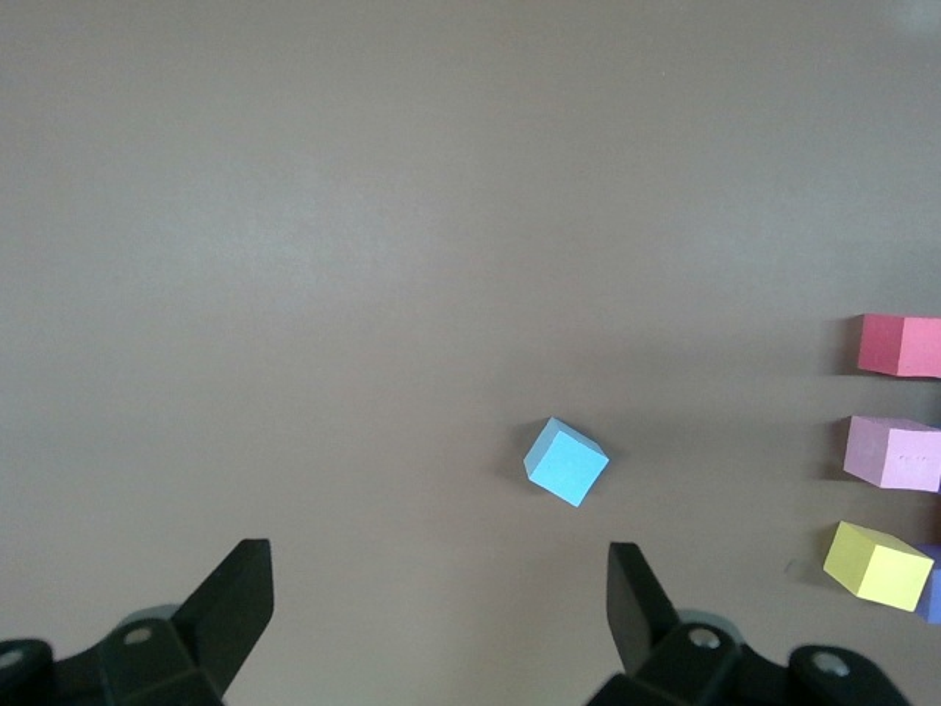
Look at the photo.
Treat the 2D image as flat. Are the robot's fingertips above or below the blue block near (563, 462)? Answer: below
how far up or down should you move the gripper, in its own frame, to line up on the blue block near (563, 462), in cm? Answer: down: 8 cm
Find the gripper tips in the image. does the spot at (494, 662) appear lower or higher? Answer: lower
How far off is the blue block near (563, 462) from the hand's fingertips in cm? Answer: 42 cm
